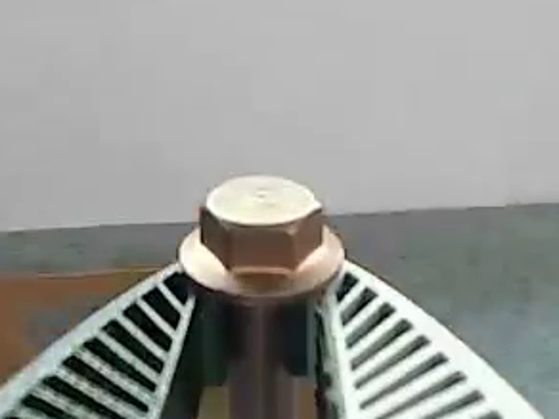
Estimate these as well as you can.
(1) What's the distance from my viewpoint to the pale wall seen at (245, 8)?
Solution: Approximately 44.5 cm.
(2) Judging from the image, how far is the copper bolt seen at (263, 362) from the point at (12, 364)?
Solution: The distance is about 29.7 cm.
(3) Is the copper bolt seen at (263, 362) nearer than 9 cm to the camera or not?
Solution: No
(4) Give the depth of the point at (39, 232) relative to the camera.
Solution: Close to 48.5 cm.
